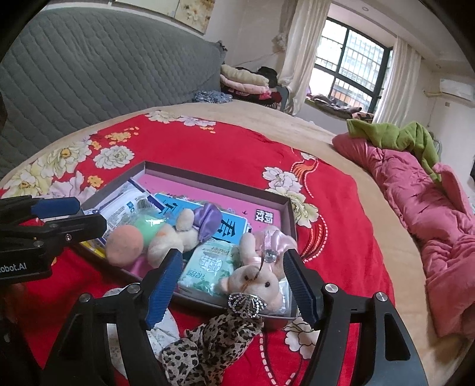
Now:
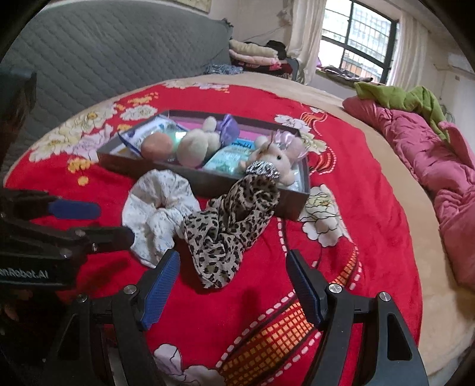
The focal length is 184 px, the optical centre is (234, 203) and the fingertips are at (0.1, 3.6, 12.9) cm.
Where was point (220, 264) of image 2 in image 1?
out of view
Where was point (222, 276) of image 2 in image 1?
out of view
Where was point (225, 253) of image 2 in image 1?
[206, 383]
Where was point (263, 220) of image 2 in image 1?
[244, 347]
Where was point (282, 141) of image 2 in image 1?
[272, 247]
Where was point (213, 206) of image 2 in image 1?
[192, 339]
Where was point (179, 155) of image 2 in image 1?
[150, 258]
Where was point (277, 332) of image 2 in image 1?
out of view
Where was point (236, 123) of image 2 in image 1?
[218, 211]
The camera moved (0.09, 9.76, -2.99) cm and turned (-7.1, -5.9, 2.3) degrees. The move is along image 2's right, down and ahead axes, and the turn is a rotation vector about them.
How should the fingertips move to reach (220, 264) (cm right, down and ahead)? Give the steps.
In image 1: out of view, so can't triangulate
Depth by eye ≈ 13.5 cm
Right of the camera ≈ -1.1 cm
Down from the camera ≈ 4.7 cm
From the fingertips = (right, down, depth) − fingertips = (-1.1, 4.7, 13.5) − (0.1, 3.6, 12.9) = (-1.2, 1.1, 0.6) cm
Is that point where the fingertips would close? maybe
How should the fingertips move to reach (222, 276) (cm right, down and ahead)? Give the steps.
In image 1: out of view, so can't triangulate
Depth by eye ≈ 13.4 cm
Right of the camera ≈ -0.9 cm
Down from the camera ≈ 5.7 cm
From the fingertips = (right, down, depth) − fingertips = (-0.9, 5.7, 13.4) − (0.1, 3.6, 12.9) = (-1.0, 2.1, 0.5) cm
Is that point where the fingertips would close? no
